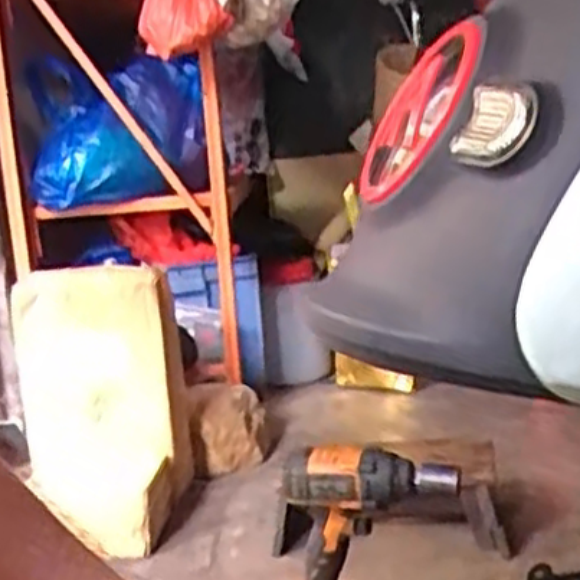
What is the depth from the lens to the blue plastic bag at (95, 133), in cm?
167.3
